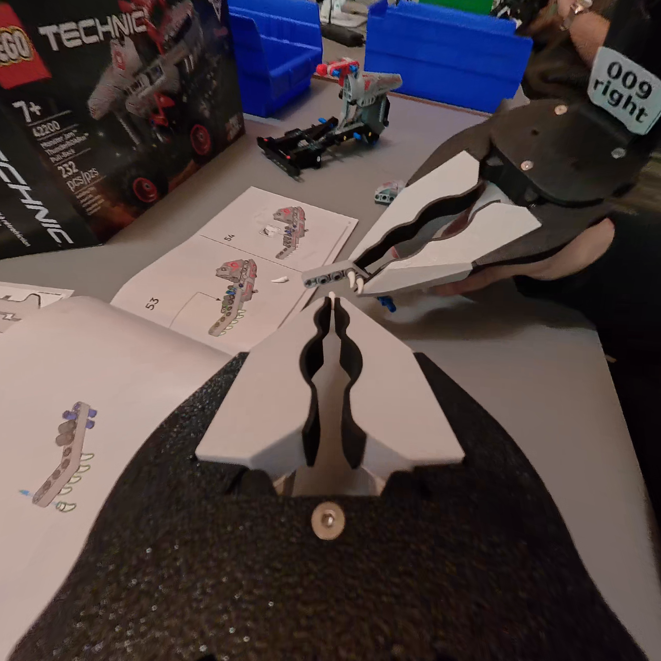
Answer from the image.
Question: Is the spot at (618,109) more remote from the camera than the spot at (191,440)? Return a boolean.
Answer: True

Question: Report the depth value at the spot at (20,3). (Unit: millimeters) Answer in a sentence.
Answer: That's 151 millimetres.

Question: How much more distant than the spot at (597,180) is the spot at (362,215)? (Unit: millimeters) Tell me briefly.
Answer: 158 millimetres more distance.

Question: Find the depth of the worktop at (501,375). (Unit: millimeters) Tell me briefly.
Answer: Estimated at 201 millimetres.

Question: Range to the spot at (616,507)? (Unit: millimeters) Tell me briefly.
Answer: Roughly 158 millimetres.

